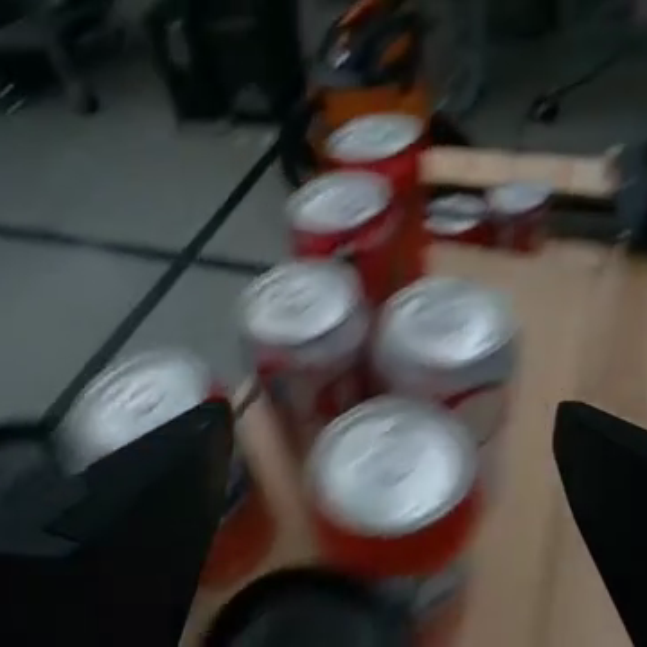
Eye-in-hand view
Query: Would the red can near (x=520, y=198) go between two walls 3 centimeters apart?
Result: no
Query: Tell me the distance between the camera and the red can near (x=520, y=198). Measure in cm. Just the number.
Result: 55.3
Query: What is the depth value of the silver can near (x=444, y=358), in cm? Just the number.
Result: 23.1
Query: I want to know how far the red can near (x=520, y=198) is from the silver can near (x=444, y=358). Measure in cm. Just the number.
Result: 37.1
